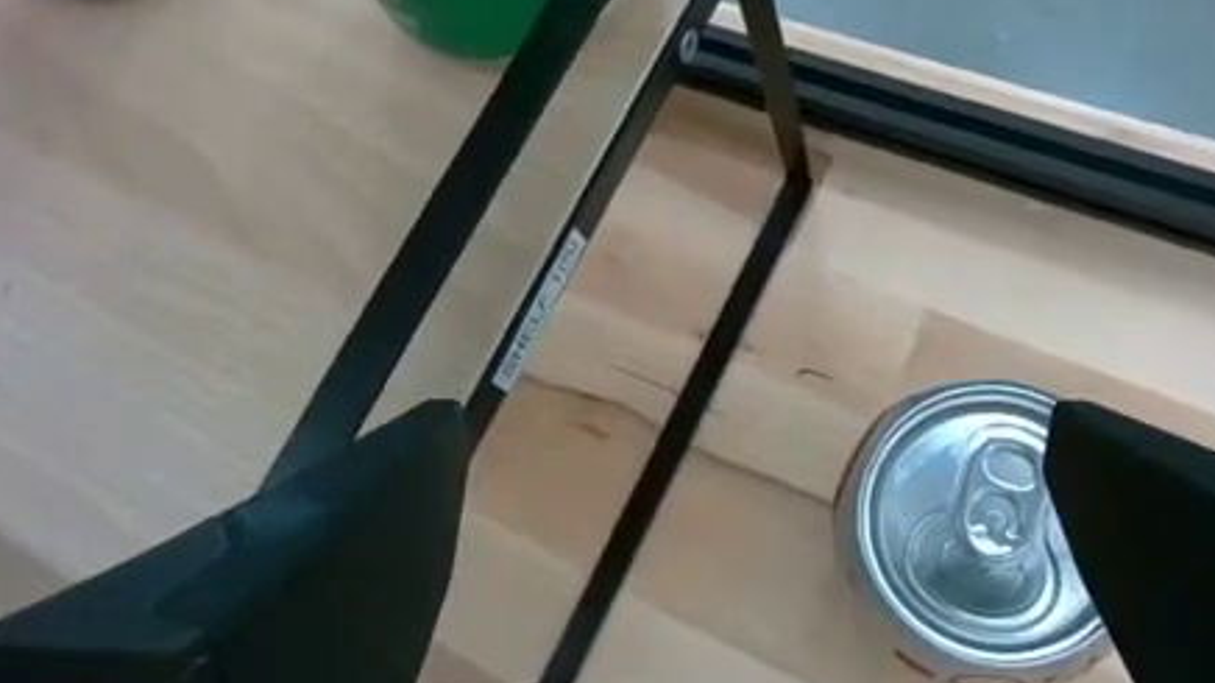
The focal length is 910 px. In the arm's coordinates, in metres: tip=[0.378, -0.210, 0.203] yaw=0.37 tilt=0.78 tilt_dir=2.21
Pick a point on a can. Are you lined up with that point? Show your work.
Can: pixel (976, 522)
Going straight down, the gripper lands at: (848, 533)
Error right in the picture ≈ 0.024 m
Error up in the picture ≈ 0.001 m
Picture right, in the arm's axes = (cos(yaw), sin(yaw)) = (cos(0.37), sin(0.37)) = (0.932, 0.362)
Picture up, in the arm's axes = (-sin(yaw), cos(yaw)) = (-0.362, 0.932)
Move = error right · picture right + error up · picture up = 0.024 · (0.932, 0.362) + 0.001 · (-0.362, 0.932) = (0.022, 0.010) m
New position = tip + move = (0.378, -0.210) + (0.022, 0.010) = (0.400, -0.200) m
Distance to move = √(0.022² + 0.010²) = 0.024 m
Lined up (within 0.02 m)? 0.024 ≥ 0.02, so no
